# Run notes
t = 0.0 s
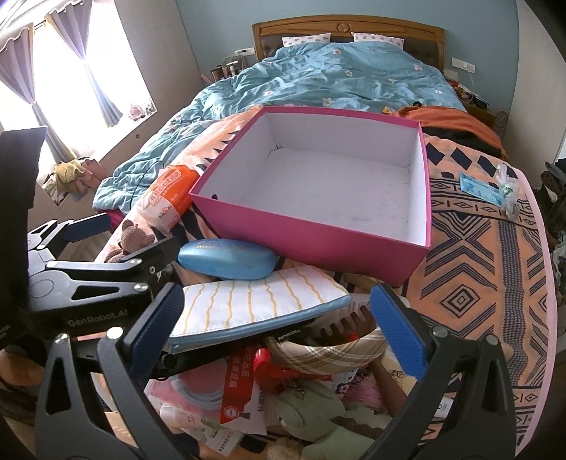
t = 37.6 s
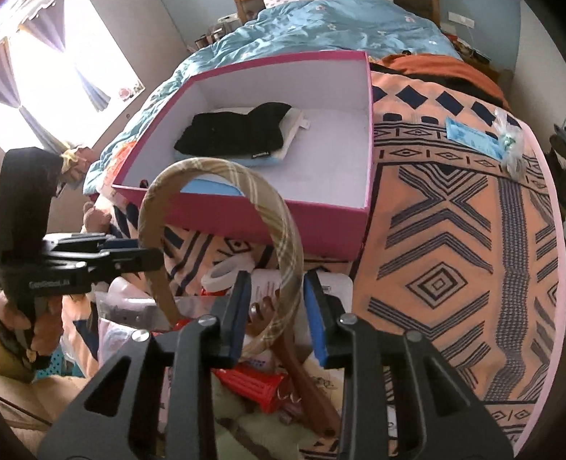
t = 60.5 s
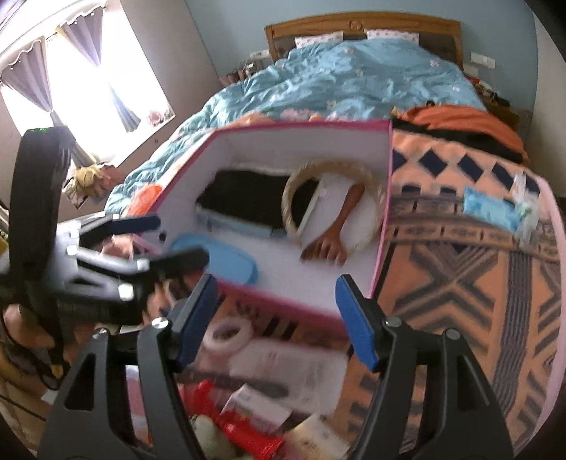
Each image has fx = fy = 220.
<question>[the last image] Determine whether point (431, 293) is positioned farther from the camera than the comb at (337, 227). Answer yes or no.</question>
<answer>No</answer>
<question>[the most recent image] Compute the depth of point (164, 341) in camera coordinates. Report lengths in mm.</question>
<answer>67 millimeters</answer>
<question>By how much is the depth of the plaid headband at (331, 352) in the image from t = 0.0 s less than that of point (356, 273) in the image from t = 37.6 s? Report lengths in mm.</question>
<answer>70 millimeters</answer>
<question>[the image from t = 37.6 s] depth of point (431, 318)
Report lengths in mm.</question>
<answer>169 millimeters</answer>
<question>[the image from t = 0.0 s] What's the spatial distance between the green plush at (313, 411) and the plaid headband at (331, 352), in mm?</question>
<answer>62 millimeters</answer>
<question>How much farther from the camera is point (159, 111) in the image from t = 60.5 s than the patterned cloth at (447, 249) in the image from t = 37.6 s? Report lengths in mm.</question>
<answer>1798 millimeters</answer>
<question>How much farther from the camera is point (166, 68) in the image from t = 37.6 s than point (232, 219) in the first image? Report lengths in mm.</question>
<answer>1518 millimeters</answer>
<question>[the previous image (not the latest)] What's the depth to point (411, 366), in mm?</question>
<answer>52 millimeters</answer>
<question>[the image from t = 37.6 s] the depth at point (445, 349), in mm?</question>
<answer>149 millimeters</answer>
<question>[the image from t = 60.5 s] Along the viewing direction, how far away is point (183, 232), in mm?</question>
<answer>335 millimeters</answer>
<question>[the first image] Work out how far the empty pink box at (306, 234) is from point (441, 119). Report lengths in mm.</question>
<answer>739 millimeters</answer>
